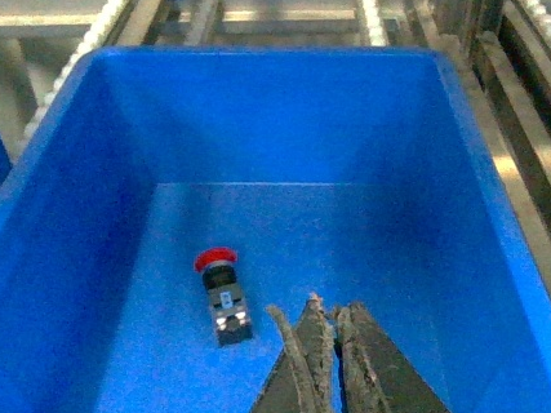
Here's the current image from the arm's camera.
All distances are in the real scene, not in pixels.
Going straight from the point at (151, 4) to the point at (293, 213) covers 0.595 meters.
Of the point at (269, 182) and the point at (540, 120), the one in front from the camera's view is the point at (269, 182).
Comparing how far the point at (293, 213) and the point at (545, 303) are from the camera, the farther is the point at (293, 213).
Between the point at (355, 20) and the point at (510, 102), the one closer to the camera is the point at (510, 102).
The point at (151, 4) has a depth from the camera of 0.952 meters.
